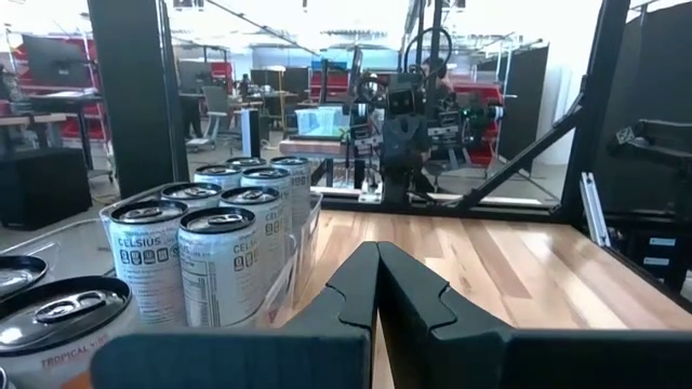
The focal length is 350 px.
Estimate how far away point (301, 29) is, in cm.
386.8
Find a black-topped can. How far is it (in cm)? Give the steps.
Position in the image: (217, 236)
Edges: (181, 271), (261, 263)
Span in the image = √((261 - 181)² + (271 - 263)²) = 80 px
Actual span ≈ 5.5 cm
Depth = focal length · actual span / span in the image = 350 · 5.5 / 80 = 24.1 cm
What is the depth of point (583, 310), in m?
0.426
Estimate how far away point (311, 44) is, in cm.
391.1
